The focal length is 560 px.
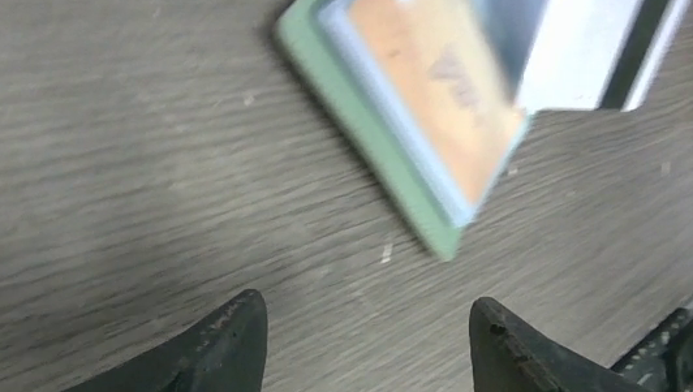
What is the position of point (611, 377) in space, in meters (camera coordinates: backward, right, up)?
(-0.086, 0.043, -0.029)

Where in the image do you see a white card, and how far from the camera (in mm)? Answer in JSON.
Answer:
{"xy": [584, 12], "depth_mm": 192}

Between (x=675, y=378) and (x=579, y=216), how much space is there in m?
0.161

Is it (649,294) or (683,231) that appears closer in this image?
(649,294)

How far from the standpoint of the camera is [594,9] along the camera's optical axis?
0.633 feet

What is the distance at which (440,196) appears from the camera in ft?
0.657

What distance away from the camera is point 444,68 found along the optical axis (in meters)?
0.197

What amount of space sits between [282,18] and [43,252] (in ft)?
0.290

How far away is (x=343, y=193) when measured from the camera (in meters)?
0.185

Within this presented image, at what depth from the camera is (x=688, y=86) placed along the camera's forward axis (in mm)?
355

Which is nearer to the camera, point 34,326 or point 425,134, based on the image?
point 34,326

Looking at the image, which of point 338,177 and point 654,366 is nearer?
point 338,177

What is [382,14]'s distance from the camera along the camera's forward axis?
0.178 meters

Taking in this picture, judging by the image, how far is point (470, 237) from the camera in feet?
0.742

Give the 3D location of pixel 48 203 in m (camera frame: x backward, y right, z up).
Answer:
(-0.133, -0.068, -0.002)

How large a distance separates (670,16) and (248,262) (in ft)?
0.564

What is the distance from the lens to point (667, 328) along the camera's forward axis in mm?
352

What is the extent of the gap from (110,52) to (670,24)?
0.188m
